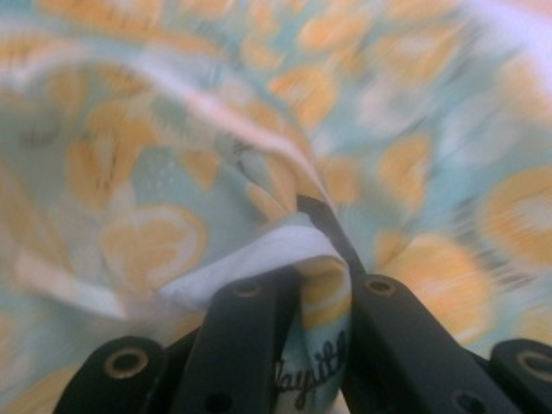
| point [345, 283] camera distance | 80 mm |
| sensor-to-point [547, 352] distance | 64 mm |
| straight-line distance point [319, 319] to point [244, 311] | 16 mm |
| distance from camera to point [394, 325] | 68 mm |
